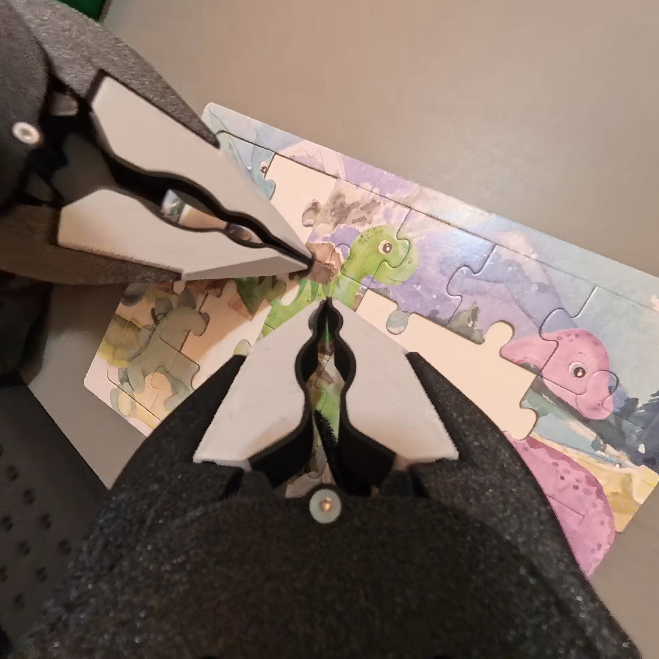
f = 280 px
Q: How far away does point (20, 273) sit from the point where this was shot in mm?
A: Around 97 millimetres.
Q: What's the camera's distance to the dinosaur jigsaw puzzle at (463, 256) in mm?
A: Around 140 millimetres.
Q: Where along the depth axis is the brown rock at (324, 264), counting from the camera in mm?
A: Around 159 millimetres.
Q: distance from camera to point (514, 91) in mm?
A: Around 135 millimetres.
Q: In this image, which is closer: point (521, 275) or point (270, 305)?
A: Point (521, 275).
